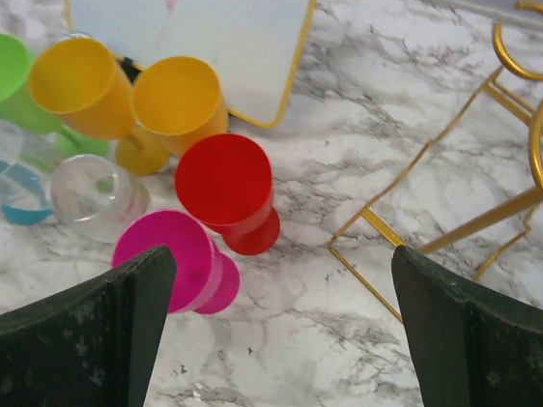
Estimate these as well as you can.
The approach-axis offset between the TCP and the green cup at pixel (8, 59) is 28.8 centimetres.
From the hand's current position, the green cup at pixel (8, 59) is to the left.
